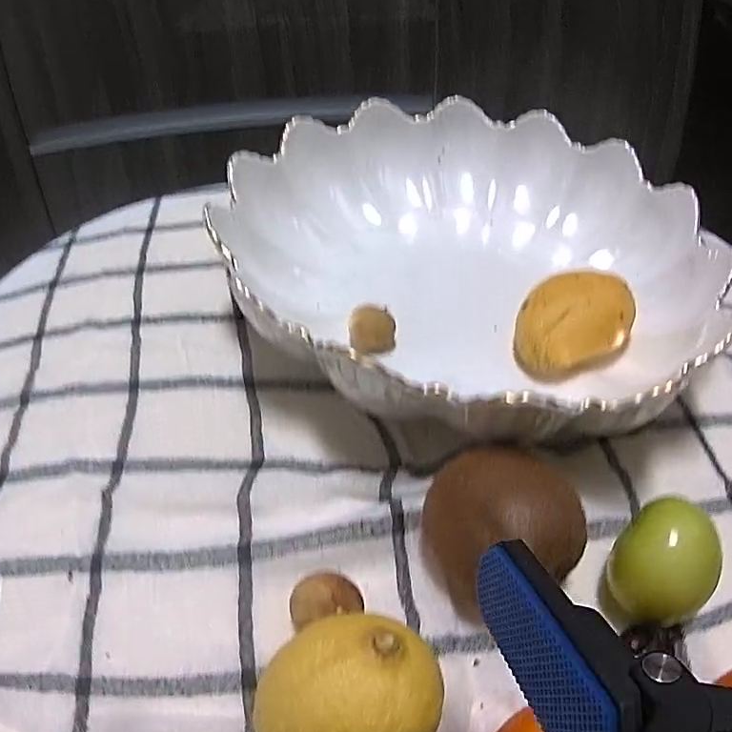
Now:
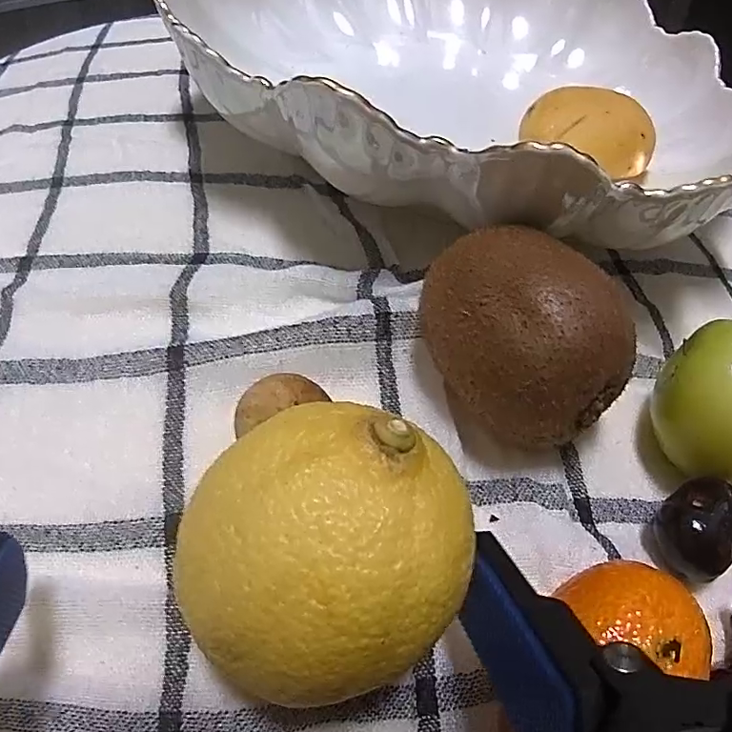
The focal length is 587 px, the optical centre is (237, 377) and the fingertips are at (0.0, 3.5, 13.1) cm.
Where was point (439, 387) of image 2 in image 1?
[440, 565]
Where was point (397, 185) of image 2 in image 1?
[409, 411]
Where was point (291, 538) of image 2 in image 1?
[326, 704]
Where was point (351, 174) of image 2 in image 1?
[372, 402]
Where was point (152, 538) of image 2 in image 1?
[233, 686]
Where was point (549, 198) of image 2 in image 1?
[524, 425]
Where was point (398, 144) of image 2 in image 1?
[406, 396]
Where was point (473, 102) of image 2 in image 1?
[482, 279]
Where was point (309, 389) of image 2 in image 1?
[342, 584]
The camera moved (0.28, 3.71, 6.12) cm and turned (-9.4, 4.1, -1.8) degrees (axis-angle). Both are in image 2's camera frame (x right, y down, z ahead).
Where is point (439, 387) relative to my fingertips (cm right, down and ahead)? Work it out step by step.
Match in image 1: (440, 565)
Lens distortion: too large to triangulate
Estimated depth ≈ 16.3 cm
Right of the camera ≈ 5.9 cm
Down from the camera ≈ 0.3 cm
From the fingertips = (right, down, depth) − fingertips = (5.9, 0.3, 16.3) − (0.0, 3.5, 13.1) = (5.9, -3.2, 3.2) cm
If I closed now, would that point be between the fingertips? no
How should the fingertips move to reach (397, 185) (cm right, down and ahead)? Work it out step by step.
Match in image 1: (409, 411)
Lens distortion: too large to triangulate
Estimated depth ≈ 16.3 cm
Right of the camera ≈ 4.8 cm
Down from the camera ≈ -5.7 cm
From the fingertips = (right, down, depth) − fingertips = (4.8, -5.7, 16.3) − (0.0, 3.5, 13.1) = (4.8, -9.2, 3.2) cm
If I closed now, would that point be between the fingertips? no
